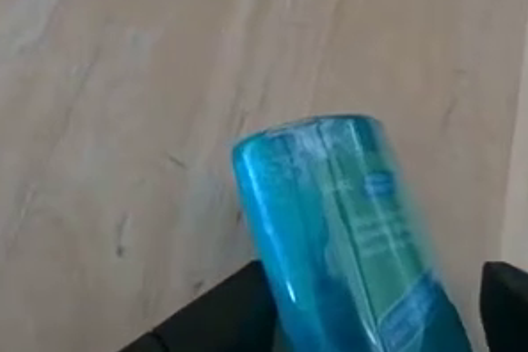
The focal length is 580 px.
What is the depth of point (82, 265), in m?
0.10
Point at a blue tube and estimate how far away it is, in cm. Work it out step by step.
Position in the image: (361, 272)
Edge pixels: (289, 348), (446, 296)
Size in pixels = √((446 - 289)² + (348 - 296)²) = 165 px
True size ≈ 2.5 cm
Distance = focal length · true size / size in pixels = 580 · 2.5 / 165 = 8.8 cm
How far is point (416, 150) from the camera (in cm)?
11.1
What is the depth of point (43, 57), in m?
0.10
